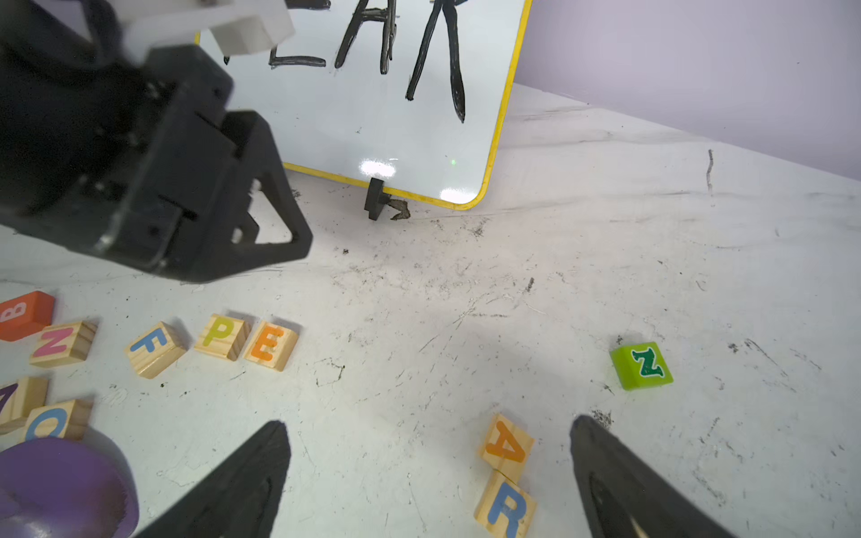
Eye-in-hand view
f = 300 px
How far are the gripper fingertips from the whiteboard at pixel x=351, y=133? 28.4 cm.
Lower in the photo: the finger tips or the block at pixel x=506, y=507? The block at pixel x=506, y=507.
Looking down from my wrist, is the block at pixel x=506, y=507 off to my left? No.
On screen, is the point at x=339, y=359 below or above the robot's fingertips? Above.
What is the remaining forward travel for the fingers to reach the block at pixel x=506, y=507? 4.6 cm.
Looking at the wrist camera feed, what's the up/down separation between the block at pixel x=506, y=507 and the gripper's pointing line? Down 13.0 cm.
